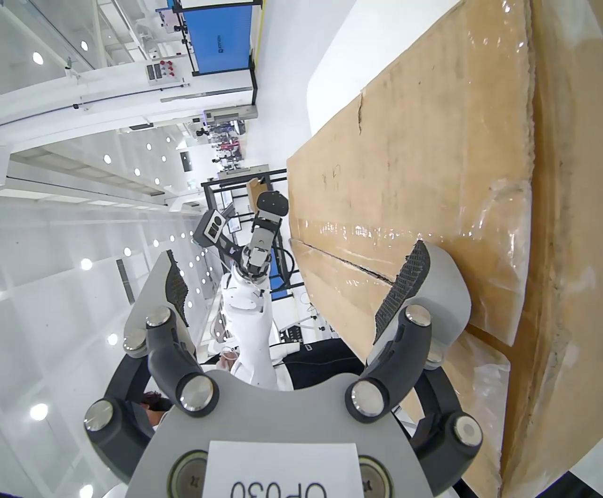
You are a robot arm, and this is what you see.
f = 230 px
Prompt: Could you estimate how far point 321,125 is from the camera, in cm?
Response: 58.3

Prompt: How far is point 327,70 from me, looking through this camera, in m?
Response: 0.469

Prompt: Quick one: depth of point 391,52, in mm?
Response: 289

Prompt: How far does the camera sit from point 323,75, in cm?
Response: 48.9

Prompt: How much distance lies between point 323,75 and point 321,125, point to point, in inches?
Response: 4.6

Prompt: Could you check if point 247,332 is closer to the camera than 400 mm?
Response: Nope.

